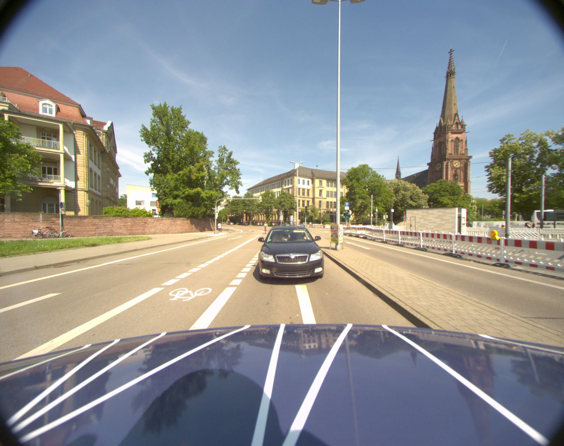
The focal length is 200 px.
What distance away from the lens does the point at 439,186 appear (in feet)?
251

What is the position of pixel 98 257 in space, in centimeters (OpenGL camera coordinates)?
(-924, -161, -989)

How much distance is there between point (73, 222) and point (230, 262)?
2145 cm

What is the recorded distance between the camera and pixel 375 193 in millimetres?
64941

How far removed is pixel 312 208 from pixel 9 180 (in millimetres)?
63925

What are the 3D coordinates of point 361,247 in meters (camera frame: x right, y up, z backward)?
(5.19, -1.47, -13.16)

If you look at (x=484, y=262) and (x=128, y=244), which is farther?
(x=128, y=244)

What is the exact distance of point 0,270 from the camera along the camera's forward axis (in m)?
7.13

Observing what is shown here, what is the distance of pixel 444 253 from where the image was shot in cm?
1007

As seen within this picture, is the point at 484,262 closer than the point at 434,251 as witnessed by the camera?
Yes

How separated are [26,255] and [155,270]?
25.1ft

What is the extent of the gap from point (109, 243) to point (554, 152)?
2777 inches

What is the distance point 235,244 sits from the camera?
15.7 metres

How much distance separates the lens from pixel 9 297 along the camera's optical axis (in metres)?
4.84

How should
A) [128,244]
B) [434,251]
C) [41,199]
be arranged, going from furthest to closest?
[41,199], [128,244], [434,251]

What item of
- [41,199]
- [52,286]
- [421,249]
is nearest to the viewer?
[52,286]

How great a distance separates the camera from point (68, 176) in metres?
27.8

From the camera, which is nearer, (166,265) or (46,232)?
(166,265)

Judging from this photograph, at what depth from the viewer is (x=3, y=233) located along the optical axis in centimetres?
1680

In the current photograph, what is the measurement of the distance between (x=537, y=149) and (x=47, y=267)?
229 feet

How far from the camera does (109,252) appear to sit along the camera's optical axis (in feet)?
37.5

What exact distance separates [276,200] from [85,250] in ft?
221

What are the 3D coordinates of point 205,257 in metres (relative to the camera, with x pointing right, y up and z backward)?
(-3.99, -1.64, -10.14)
